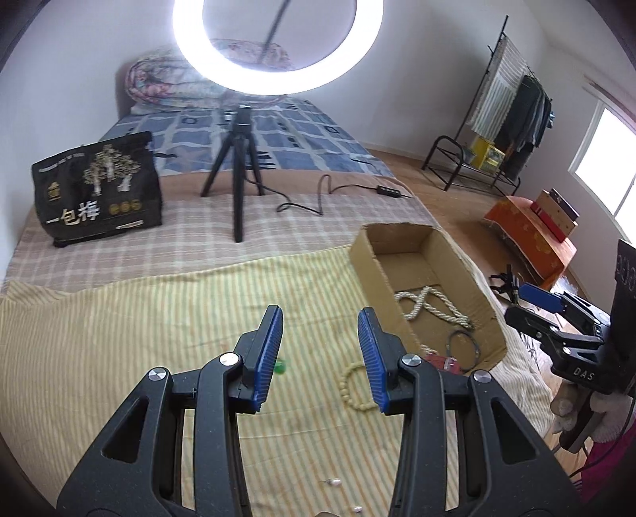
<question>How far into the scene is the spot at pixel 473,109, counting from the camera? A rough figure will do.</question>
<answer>136 centimetres.</answer>
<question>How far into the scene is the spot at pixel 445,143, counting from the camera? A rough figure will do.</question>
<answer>178 centimetres.</answer>
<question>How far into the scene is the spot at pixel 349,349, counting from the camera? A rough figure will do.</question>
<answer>28 centimetres.</answer>
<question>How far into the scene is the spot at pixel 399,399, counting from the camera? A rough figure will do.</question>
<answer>6 centimetres.</answer>
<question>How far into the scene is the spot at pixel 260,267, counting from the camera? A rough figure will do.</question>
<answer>32 centimetres.</answer>
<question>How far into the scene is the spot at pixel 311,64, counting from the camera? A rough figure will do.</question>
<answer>25 centimetres.</answer>
